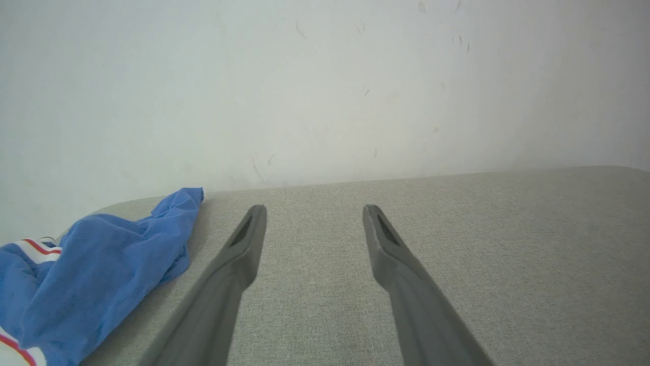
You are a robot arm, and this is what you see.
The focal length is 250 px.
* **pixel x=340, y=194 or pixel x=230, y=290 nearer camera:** Pixel x=230, y=290
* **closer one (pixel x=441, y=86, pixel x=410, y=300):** Pixel x=410, y=300
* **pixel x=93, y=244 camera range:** 8.2 inches
